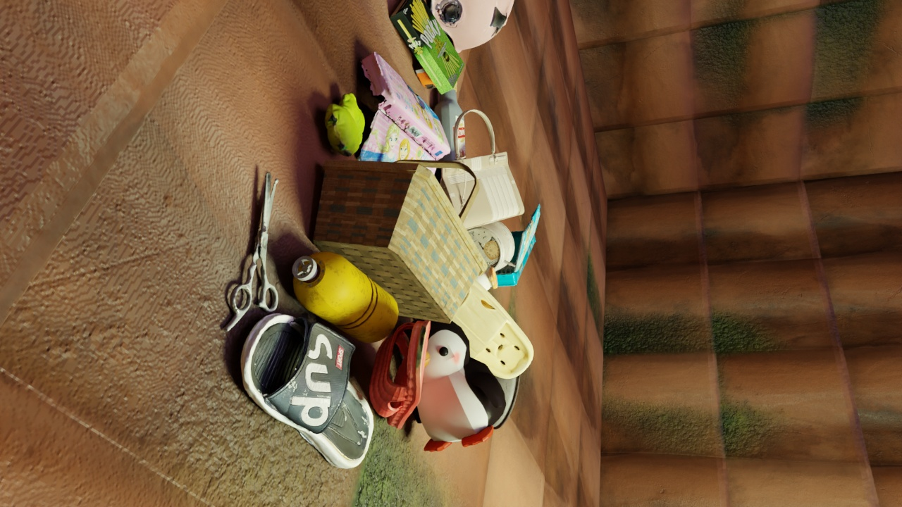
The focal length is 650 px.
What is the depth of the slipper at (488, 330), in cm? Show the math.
Edges: (462, 303), (523, 372)
True span across the line of sight ≈ 14.8 cm
Apparent span = √((523 - 462)² + (372 - 303)²) = 92 px
Depth = focal length · true span / apparent span = 650 · 14.8 / 92 = 104.6 cm
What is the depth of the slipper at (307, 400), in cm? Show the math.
Edges: (247, 335), (372, 434)
True span across the line of sight ≈ 17.4 cm
Apparent span = √((372 - 247)² + (434 - 335)²) = 159 px
Depth = focal length · true span / apparent span = 650 · 17.4 / 159 = 71.1 cm
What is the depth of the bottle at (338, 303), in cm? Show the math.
Edges: (293, 262), (391, 331)
True span across the line of sight ≈ 13.7 cm
Apparent span = √((391 - 293)² + (331 - 262)²) = 120 px
Depth = focal length · true span / apparent span = 650 · 13.7 / 120 = 74.2 cm
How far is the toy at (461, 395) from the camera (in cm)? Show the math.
Edges: (440, 323), (440, 451)
True span across the line of sight ≈ 18.9 cm
Apparent span = 451 - 323 = 128 px
Depth = focal length · true span / apparent span = 650 · 18.9 / 128 = 96.0 cm
